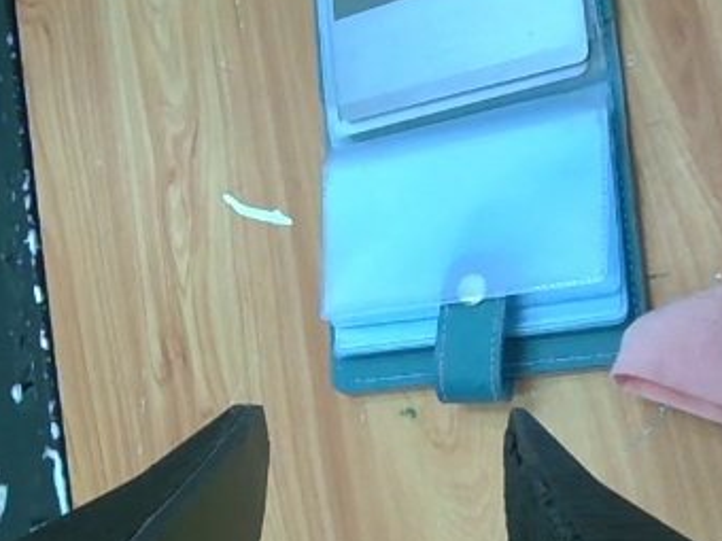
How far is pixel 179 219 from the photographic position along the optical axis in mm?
353

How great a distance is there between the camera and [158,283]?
354 mm

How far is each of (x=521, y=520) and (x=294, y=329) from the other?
204 mm

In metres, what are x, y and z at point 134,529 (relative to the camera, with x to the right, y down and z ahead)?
(-0.023, 0.026, 0.093)

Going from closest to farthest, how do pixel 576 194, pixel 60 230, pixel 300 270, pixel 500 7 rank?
pixel 576 194 → pixel 500 7 → pixel 300 270 → pixel 60 230

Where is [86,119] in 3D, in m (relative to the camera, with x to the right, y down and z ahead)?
(-0.113, -0.062, 0.388)

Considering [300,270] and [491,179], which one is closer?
[491,179]

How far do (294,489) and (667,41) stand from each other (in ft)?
0.61

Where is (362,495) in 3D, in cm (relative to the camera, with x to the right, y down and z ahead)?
(0.1, 7.3, 29.4)

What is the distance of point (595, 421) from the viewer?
25.7 cm

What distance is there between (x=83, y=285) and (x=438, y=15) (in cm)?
18.2

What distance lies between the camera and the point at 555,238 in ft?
0.84

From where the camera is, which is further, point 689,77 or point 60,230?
point 60,230

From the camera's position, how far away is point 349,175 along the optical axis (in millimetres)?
300

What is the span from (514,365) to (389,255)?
52mm

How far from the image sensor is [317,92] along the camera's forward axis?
1.051 feet

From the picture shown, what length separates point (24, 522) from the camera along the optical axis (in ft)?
1.23

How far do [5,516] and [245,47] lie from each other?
8.44 inches

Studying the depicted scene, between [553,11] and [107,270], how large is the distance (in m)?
0.20

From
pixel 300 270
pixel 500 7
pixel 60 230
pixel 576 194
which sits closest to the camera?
pixel 576 194

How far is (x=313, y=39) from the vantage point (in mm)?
331

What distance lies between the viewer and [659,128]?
0.26 metres
